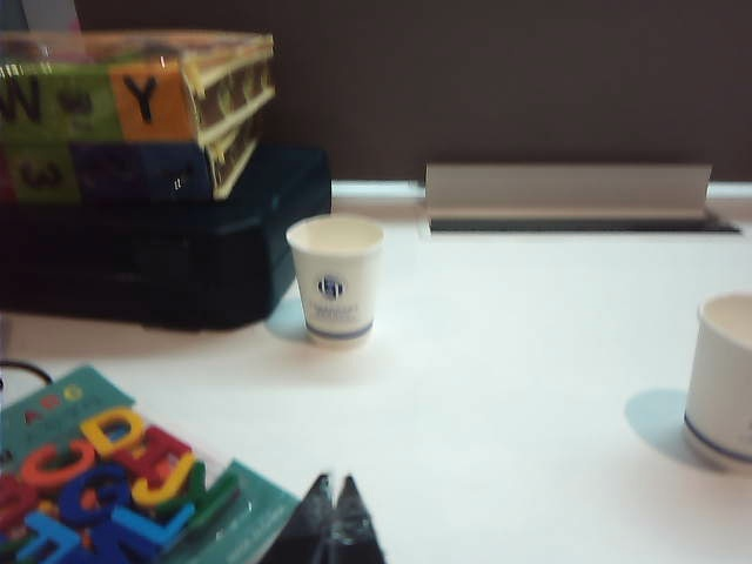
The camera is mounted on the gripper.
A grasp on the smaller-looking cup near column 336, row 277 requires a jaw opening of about 6 cm.
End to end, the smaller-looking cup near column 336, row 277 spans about 10 cm.
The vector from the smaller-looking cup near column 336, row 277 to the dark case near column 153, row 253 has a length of 15 cm.
